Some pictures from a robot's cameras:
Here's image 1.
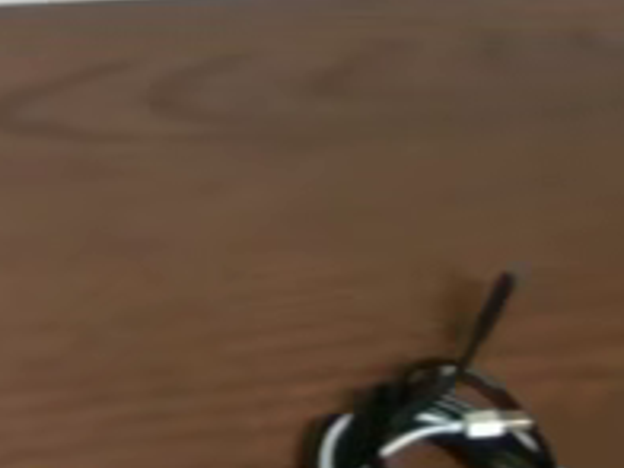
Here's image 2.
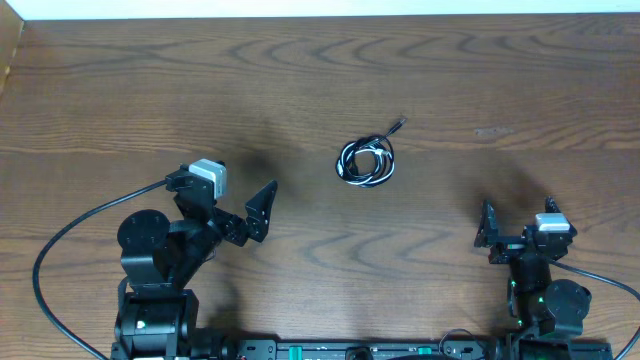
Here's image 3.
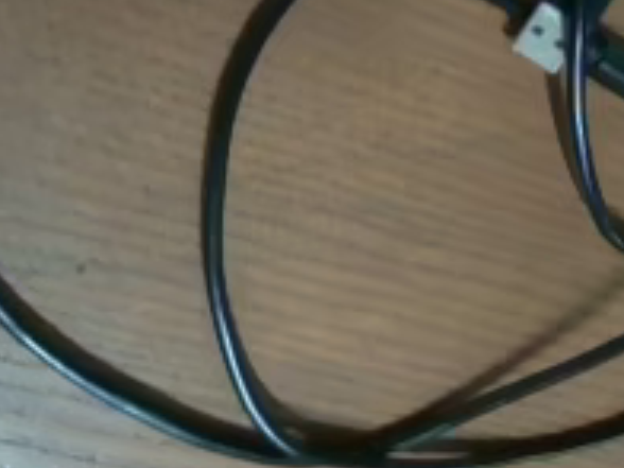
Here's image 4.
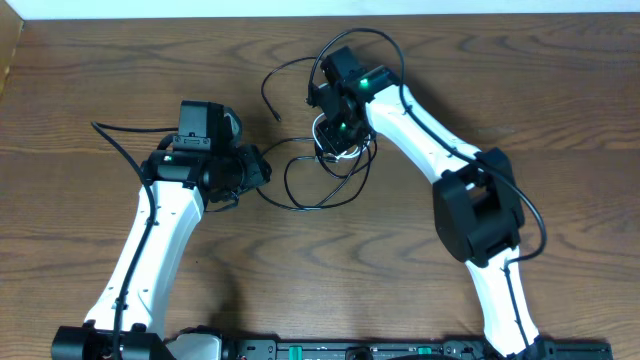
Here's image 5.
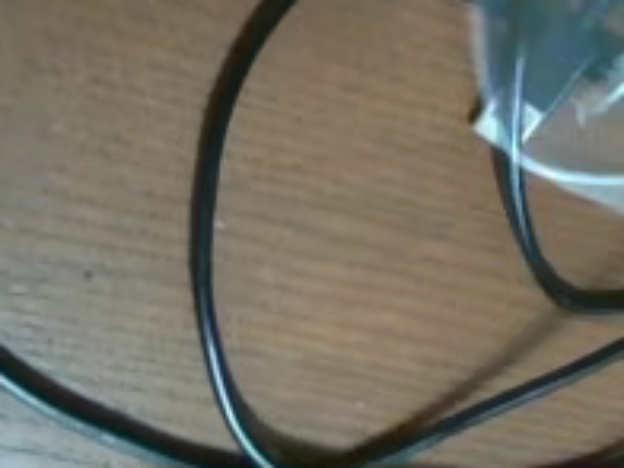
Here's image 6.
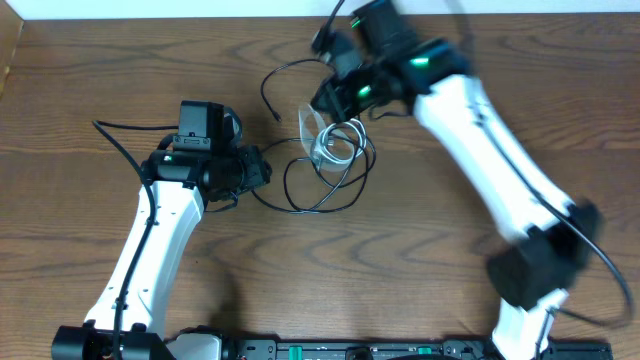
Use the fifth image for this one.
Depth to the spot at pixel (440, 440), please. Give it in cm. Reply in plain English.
Around 26.2 cm.

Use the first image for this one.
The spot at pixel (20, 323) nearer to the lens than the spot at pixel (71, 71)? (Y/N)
Y

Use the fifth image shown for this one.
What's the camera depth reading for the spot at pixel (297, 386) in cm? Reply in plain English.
It's 24.3 cm away.

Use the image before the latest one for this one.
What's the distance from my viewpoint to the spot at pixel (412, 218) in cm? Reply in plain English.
It's about 24.7 cm away.

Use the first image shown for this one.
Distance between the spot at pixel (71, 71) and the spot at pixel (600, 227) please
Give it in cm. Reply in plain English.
Estimated: 30.5 cm.

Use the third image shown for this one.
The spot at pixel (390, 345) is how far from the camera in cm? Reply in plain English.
About 25.3 cm.

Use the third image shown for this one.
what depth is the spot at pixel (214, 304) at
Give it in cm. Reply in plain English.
It's 23.0 cm away.

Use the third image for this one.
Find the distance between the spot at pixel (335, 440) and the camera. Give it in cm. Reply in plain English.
I'd say 25.2 cm.

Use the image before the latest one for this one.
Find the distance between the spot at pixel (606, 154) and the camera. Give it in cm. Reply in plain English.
I'd estimate 26.6 cm.

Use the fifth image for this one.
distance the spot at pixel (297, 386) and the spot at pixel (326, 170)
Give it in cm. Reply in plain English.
Around 5.1 cm, point to point.

